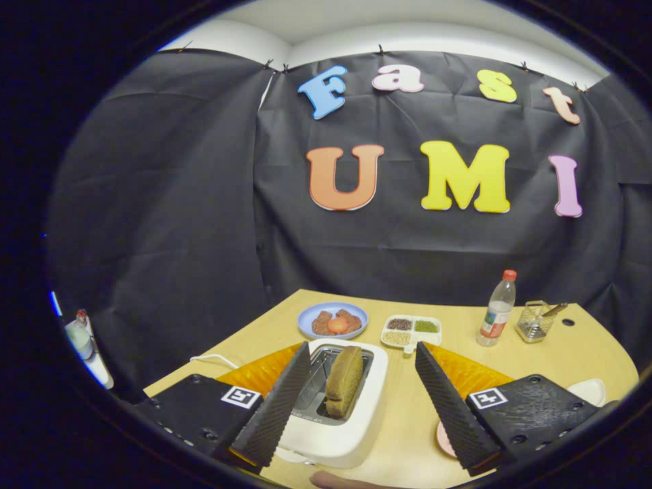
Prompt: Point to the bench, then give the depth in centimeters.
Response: I can't spot any bench.

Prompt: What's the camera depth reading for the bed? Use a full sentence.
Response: I can't spot any bed.

